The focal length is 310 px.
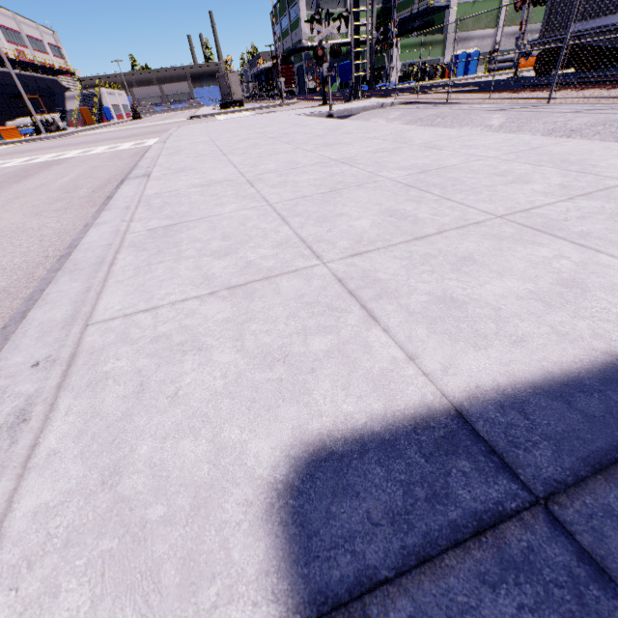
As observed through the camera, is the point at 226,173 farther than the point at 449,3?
No

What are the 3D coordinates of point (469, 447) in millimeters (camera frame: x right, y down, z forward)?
(430, 370, 826)

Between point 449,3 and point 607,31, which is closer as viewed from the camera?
point 607,31

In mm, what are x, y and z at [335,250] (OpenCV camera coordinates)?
(163, -359, 1901)

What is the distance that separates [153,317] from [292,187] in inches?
88.9

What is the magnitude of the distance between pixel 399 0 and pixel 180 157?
66524mm

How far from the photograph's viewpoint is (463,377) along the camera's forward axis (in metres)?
1.02

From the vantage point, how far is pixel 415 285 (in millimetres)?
1490

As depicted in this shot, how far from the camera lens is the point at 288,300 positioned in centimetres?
150

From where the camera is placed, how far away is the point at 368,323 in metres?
1.30

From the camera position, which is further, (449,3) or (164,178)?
(449,3)

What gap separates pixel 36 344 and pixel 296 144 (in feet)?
18.4

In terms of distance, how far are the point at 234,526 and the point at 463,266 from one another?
148cm

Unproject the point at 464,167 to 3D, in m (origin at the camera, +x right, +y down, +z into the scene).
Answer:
(1.59, -1.45, 3.16)

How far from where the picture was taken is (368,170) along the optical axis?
352 cm

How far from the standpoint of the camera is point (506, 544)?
2.14 ft

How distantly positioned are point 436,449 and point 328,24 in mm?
19685

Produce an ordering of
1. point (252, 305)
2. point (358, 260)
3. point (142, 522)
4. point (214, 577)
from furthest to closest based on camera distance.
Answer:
point (358, 260) → point (252, 305) → point (142, 522) → point (214, 577)

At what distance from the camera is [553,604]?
1.88 ft

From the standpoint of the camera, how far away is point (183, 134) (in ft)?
35.7

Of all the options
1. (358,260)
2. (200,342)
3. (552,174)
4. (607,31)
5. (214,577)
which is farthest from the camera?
(607,31)

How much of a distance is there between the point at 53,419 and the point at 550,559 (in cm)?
144

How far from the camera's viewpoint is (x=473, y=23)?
42.4 meters
